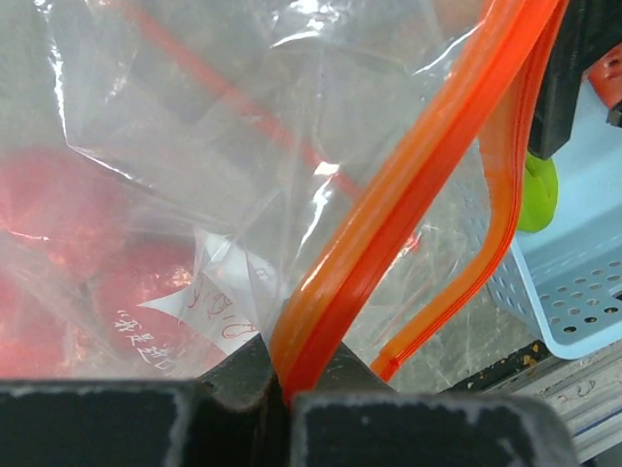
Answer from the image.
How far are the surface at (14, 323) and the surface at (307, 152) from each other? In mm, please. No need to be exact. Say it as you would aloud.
Two hundred thirty-four millimetres.

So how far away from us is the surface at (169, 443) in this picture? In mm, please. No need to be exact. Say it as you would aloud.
Thirty-three millimetres.

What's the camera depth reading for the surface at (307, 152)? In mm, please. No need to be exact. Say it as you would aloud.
Three hundred thirteen millimetres.

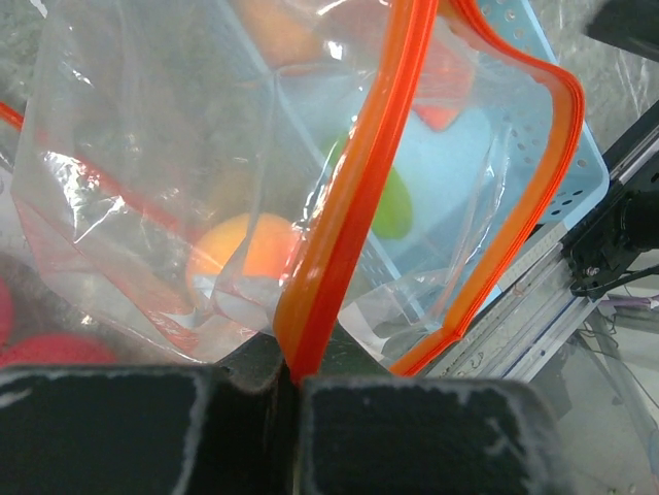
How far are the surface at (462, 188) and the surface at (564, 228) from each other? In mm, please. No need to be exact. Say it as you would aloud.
Ninety-seven millimetres.

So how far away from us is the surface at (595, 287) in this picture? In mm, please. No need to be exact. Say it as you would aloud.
Four hundred twenty-four millimetres.

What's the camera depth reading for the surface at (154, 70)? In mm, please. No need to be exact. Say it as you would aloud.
Two hundred eighty-eight millimetres.

